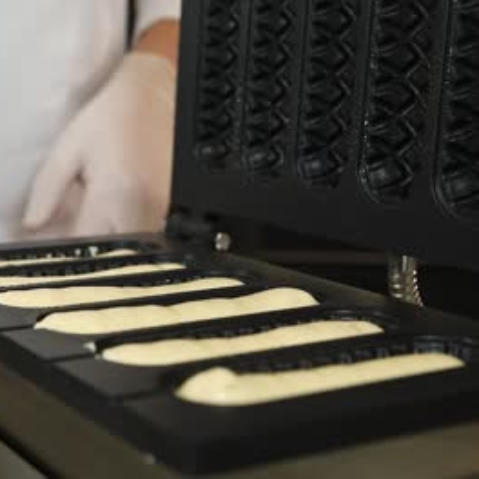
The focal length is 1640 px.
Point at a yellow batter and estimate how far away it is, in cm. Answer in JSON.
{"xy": [171, 314], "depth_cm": 74.4}
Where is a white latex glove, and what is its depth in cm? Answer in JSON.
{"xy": [113, 155], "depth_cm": 111.5}
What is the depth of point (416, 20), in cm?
75.1
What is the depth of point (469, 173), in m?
0.732
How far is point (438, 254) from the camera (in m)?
0.740
